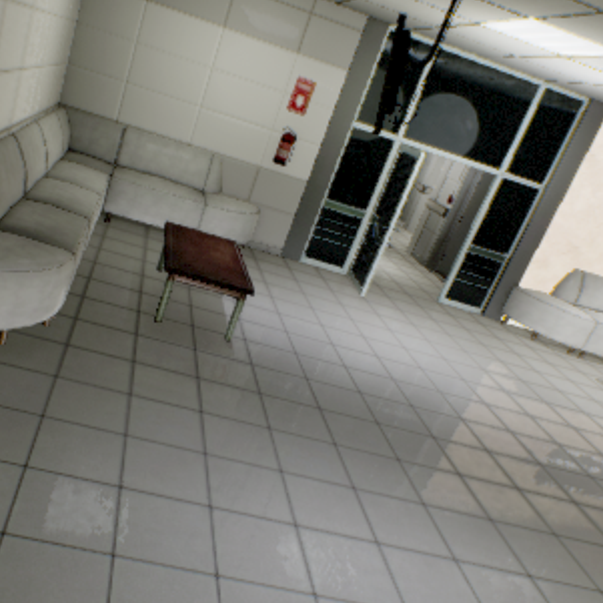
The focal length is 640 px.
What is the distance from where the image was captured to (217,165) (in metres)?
8.53

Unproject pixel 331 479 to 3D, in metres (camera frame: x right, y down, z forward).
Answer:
(0.17, 1.15, 4.16)

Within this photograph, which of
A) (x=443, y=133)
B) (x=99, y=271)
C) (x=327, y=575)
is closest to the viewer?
(x=327, y=575)

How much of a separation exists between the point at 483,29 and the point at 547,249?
4.17 meters

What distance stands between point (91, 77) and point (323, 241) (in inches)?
153

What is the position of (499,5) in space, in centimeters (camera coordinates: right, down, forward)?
(158, -243, 568)

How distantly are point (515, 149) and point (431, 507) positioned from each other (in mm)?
6611

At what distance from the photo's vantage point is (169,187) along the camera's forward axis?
26.1 feet

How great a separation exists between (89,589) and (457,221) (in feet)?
35.2

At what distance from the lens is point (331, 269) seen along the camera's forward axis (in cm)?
962

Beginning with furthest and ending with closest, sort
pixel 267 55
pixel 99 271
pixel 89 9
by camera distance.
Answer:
pixel 267 55 > pixel 89 9 > pixel 99 271

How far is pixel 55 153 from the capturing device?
6.74 meters

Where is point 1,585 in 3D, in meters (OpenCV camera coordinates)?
(-1.22, 1.15, 2.40)

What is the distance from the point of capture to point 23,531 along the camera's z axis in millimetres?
2702

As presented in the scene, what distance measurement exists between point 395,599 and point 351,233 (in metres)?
6.67

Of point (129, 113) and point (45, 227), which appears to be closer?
point (45, 227)

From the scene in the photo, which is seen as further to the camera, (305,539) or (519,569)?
(519,569)

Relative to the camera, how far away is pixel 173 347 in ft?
16.8

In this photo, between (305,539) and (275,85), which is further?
(275,85)

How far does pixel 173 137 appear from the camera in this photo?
27.8 ft

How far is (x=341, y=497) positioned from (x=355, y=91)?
20.3ft

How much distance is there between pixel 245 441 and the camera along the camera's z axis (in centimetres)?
418

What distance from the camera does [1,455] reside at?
10.2ft
